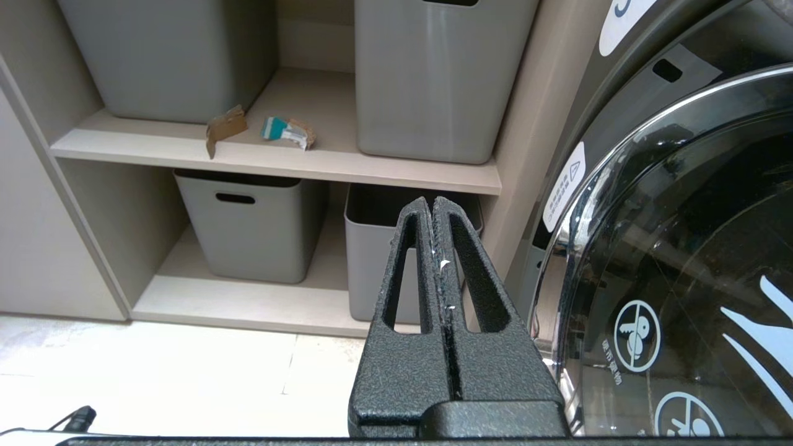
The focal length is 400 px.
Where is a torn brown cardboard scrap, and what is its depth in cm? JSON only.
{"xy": [225, 127], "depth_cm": 72.0}
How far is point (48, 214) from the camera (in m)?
0.70
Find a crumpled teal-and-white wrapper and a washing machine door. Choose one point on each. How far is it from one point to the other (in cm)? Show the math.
Crumpled teal-and-white wrapper: pixel (288, 132), depth ~ 73.2 cm
Washing machine door: pixel (681, 279), depth ~ 27.8 cm
Difference in the image plane ~ 45.3 cm
Depth difference = 73.2 - 27.8 = 45.4 cm
Distance = sqrt(difference in the image plane**2 + depth difference**2) = sqrt(45.3**2 + 45.4**2) = 64.1 cm
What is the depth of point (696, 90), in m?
0.28
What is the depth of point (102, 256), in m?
0.79
